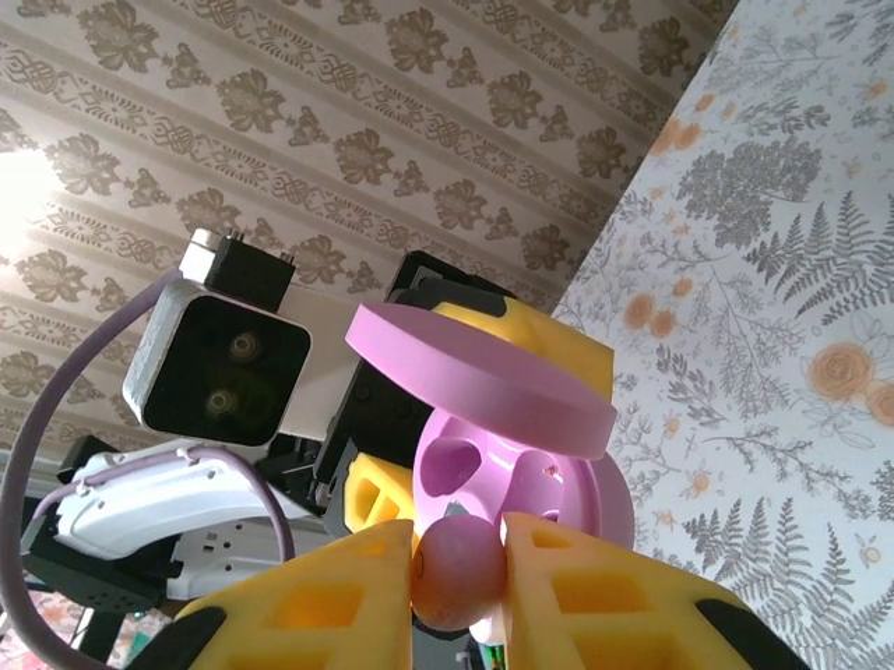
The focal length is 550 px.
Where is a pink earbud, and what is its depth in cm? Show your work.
Pixel: (458, 570)
Edges: (458, 514), (458, 628)
Size in pixels = 628 - 514 = 114 px
Real size: about 1.7 cm
Distance from the camera = focal length * real size / size in pixels = 550 * 1.7 / 114 = 8.2 cm
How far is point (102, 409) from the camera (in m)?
0.72
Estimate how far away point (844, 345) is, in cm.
36.8
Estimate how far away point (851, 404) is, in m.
0.35
